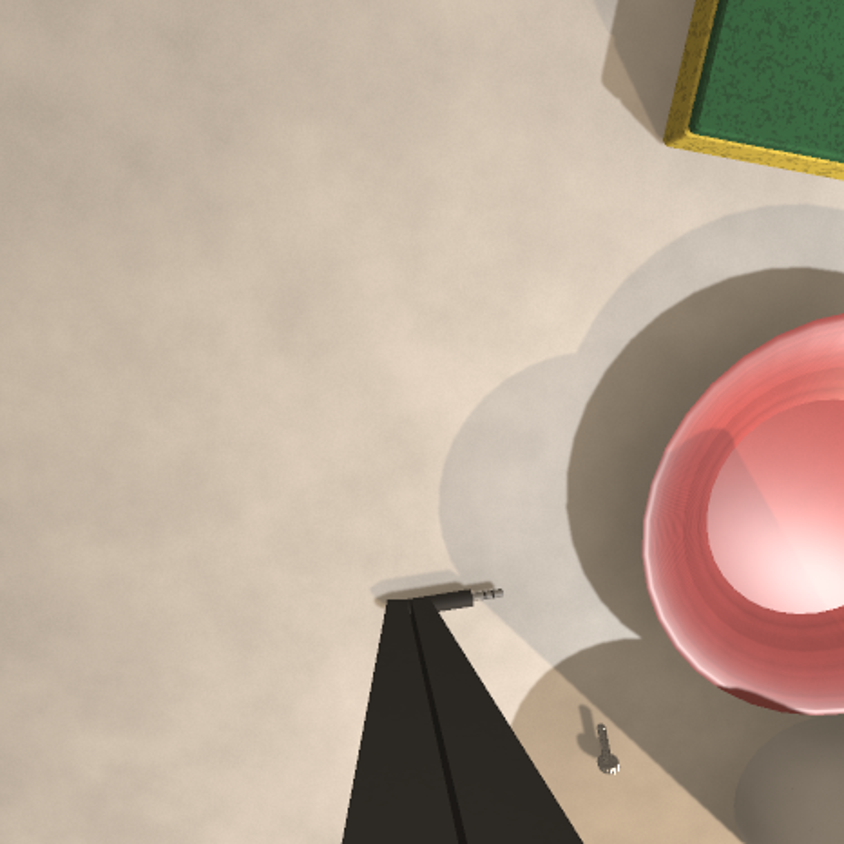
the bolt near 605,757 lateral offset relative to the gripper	Right by 0.104 m
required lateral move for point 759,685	Right
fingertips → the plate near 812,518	0.237 m
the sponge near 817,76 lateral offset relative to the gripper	Right by 0.152 m
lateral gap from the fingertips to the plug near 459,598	Right by 0.034 m
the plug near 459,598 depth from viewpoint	0.261 m
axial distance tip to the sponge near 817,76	0.119 m
